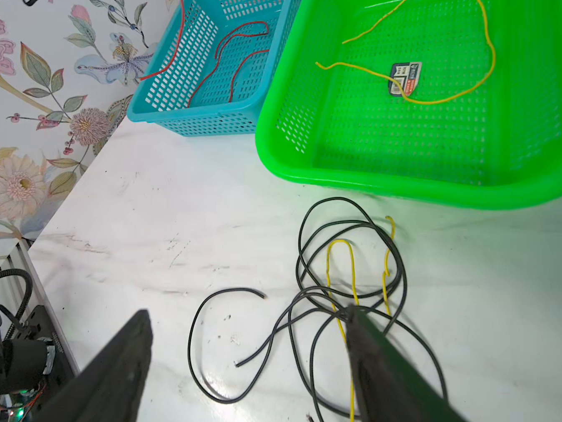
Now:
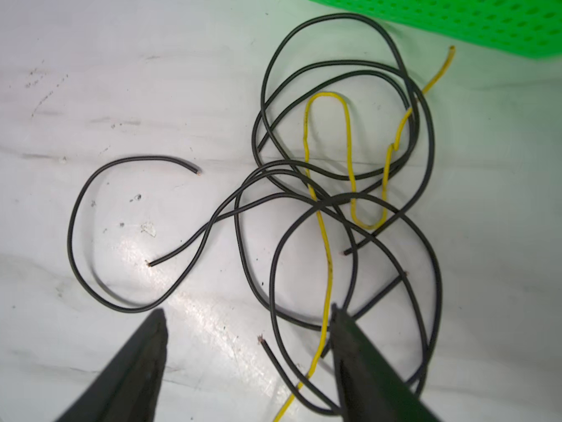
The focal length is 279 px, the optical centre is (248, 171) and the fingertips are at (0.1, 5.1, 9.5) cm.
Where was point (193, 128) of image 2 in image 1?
[260, 268]
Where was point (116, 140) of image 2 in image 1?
[216, 279]
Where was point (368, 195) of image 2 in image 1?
[375, 308]
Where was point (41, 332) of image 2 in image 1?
[167, 421]
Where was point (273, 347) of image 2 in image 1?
out of view
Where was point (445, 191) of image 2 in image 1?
[429, 304]
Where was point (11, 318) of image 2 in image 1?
[149, 409]
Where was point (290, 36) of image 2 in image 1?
[311, 210]
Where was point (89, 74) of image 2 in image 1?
[201, 239]
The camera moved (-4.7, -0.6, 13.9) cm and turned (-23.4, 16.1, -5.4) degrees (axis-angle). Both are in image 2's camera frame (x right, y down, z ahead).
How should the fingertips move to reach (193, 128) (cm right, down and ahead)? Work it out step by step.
Same point in image 1: (260, 268)
Lens distortion: small, but non-square pixels can throw off triangulation
Depth ≈ 21.5 cm
Right of the camera ≈ -4.2 cm
Down from the camera ≈ -3.1 cm
Offset = (right, down, depth) - fingertips = (-4.2, -3.1, 21.5) - (0.1, 5.1, 9.5) = (-4.3, -8.2, 12.0) cm
Is that point where the fingertips would close? no
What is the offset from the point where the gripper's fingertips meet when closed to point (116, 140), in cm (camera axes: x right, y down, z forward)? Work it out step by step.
Same point in image 1: (216, 279)
Lens distortion: small, but non-square pixels can throw off triangulation
Depth ≈ 22.5 cm
Right of the camera ≈ -10.6 cm
Down from the camera ≈ -2.3 cm
Offset = (right, down, depth) - fingertips = (-10.6, -2.3, 22.5) - (0.1, 5.1, 9.5) = (-10.7, -7.4, 13.0) cm
Is that point where the fingertips would close? no
